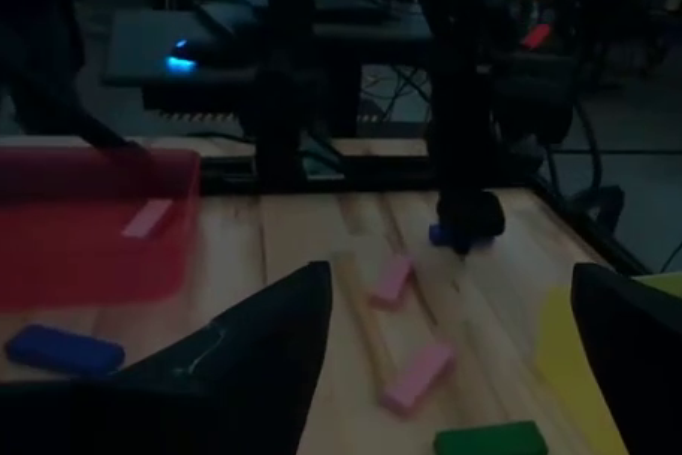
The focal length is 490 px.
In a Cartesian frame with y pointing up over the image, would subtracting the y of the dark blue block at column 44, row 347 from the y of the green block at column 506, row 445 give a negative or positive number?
negative
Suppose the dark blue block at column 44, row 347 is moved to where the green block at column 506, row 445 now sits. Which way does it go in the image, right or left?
right
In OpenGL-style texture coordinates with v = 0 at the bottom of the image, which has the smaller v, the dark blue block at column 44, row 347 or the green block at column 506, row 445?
the green block
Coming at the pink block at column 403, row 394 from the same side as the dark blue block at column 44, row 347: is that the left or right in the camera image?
left
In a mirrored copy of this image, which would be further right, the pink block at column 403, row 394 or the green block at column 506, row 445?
the pink block
